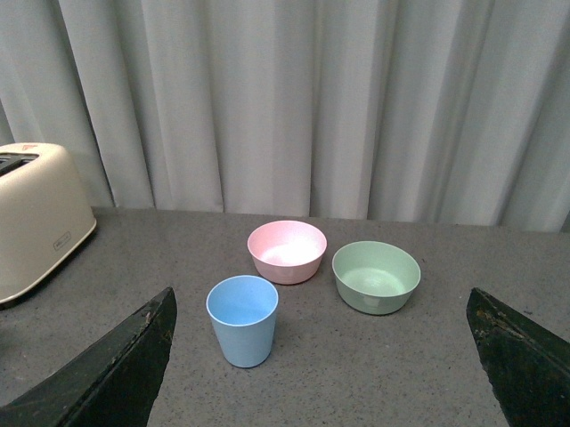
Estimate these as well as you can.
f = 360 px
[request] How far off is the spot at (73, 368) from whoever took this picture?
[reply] Somewhere near 6.8 cm.
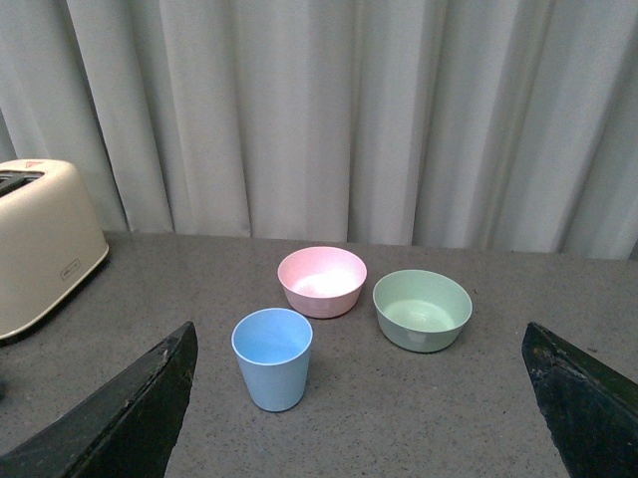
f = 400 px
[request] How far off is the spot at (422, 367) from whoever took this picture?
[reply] Somewhere near 45.0 cm.
